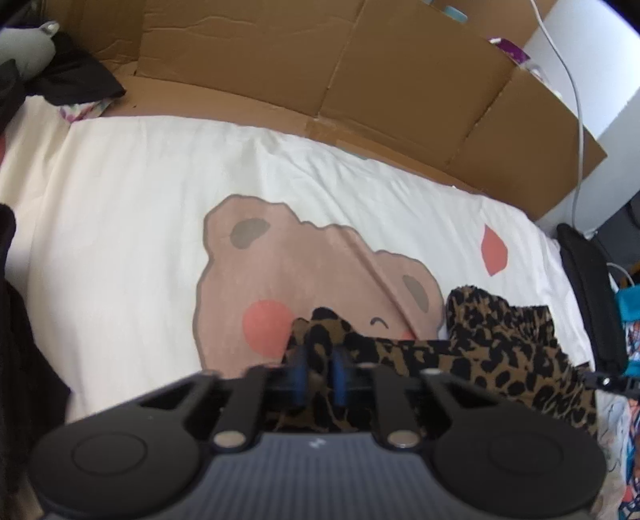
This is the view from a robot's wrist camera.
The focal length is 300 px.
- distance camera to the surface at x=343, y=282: 234 millimeters
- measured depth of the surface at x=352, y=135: 372 millimeters
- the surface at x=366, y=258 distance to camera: 249 millimeters
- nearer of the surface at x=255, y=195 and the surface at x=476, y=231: the surface at x=255, y=195
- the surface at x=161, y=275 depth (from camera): 178 millimeters
